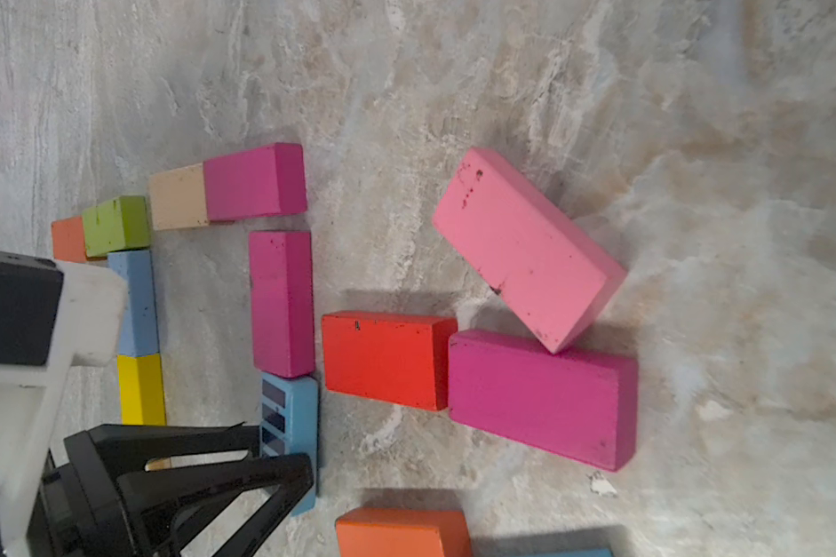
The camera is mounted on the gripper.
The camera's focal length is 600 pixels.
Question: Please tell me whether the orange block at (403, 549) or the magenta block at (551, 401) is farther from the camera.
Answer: The orange block is further.

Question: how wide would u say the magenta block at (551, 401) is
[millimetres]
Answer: I'd put it at 29 mm.

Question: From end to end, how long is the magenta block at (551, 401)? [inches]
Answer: Best guess, 2.5 in.

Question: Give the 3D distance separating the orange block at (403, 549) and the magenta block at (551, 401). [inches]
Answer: The distance is about 3.6 in.

